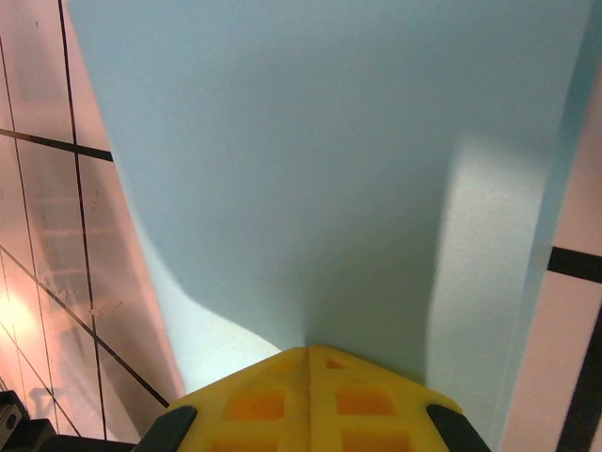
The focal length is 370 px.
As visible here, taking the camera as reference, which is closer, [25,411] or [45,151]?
[25,411]

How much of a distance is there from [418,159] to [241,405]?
5.6cm

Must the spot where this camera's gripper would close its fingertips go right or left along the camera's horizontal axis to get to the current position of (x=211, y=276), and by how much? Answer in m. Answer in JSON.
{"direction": "left", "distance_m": 0.029}

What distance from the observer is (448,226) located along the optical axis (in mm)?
63

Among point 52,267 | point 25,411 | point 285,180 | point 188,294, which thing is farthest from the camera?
point 52,267

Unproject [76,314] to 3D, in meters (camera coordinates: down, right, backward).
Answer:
(0.049, -0.131, -0.215)

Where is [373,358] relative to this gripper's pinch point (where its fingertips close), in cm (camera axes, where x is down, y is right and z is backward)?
(-0.7, 1.4, 1.3)

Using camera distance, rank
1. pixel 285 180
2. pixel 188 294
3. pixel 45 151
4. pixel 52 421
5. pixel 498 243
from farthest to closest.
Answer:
1. pixel 52 421
2. pixel 45 151
3. pixel 188 294
4. pixel 285 180
5. pixel 498 243

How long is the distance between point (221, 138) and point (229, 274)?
3.7 centimetres

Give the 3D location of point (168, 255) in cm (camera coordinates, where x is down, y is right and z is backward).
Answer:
(0.9, -4.4, -12.4)

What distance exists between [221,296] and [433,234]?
6.7 centimetres

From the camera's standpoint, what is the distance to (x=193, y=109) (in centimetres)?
9.7

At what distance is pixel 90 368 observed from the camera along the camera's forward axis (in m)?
0.215

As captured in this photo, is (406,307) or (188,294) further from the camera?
(188,294)

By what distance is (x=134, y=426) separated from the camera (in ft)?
0.608

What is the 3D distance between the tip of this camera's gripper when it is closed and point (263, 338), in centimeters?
1.5

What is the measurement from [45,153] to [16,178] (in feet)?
0.232

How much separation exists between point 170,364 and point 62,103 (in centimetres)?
13.1

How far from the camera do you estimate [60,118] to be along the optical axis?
179 mm

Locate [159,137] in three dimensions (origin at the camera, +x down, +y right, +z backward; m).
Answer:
(-0.028, -0.042, -0.111)

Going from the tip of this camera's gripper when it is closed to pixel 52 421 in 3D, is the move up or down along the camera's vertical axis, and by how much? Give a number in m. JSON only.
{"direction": "down", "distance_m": 0.125}

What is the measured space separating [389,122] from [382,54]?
11mm

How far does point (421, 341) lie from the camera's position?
72mm

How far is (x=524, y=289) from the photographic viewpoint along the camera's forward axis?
60mm

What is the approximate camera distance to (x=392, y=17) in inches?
2.36

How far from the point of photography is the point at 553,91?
50mm
